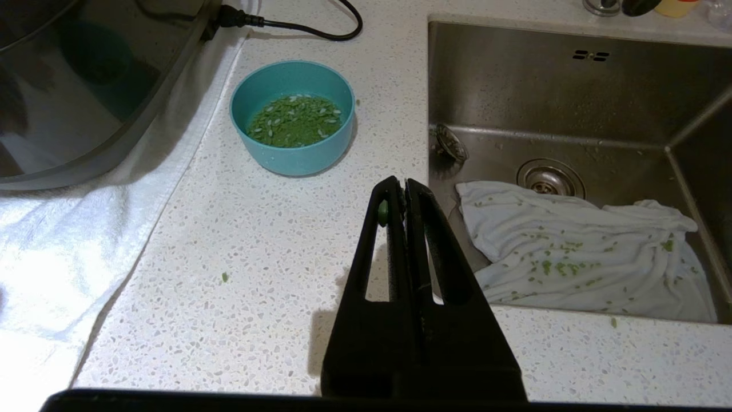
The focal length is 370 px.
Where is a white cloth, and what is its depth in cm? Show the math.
Position in the image: (583, 258)
Endpoints: (472, 239), (699, 261)
Apparent size = √((699 − 472)² + (261 − 239)²) = 228 px
Physical size ≈ 31.6 cm
Depth = focal length × physical size ÷ apparent size = 370 × 31.6 ÷ 228 = 51.3 cm
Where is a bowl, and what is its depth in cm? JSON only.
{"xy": [290, 78], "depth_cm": 34.7}
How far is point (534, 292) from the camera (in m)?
0.45
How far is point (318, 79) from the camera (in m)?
0.35
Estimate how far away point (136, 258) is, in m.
0.28
